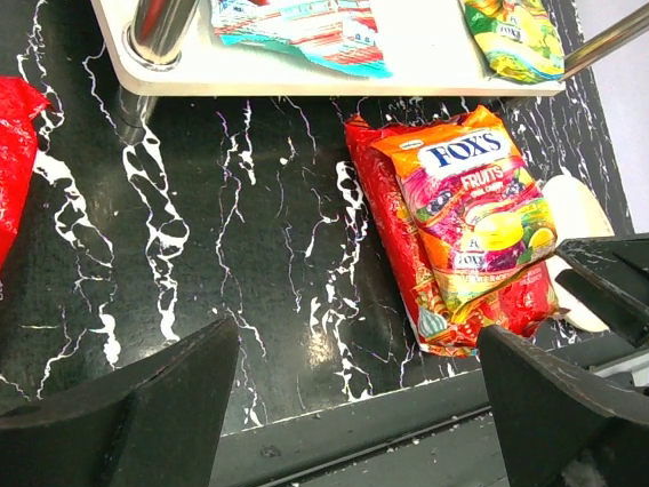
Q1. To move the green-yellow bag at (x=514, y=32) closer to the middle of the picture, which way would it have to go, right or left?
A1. left

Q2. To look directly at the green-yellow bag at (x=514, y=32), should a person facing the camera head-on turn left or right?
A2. left

